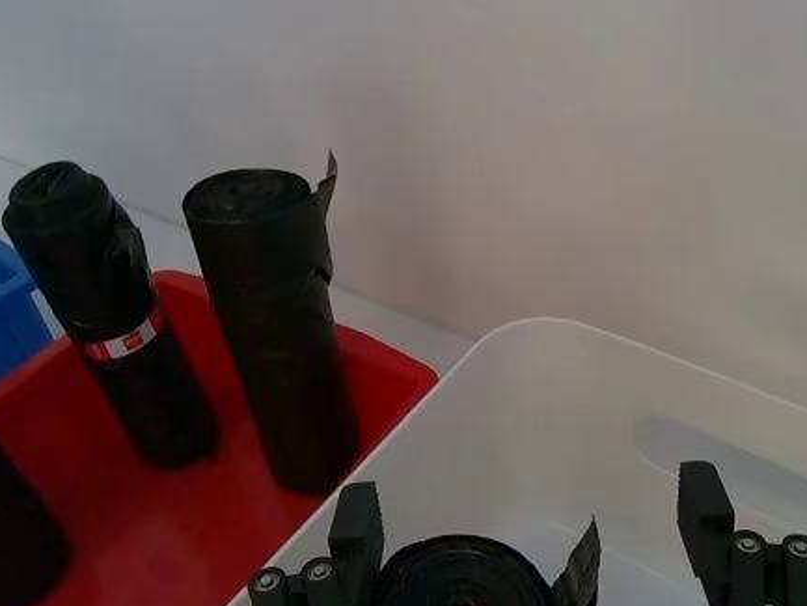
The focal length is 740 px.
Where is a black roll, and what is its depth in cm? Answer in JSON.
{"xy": [79, 243], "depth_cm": 28.0}
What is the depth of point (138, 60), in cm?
44.6
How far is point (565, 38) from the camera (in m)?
0.302
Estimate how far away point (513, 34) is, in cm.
31.3
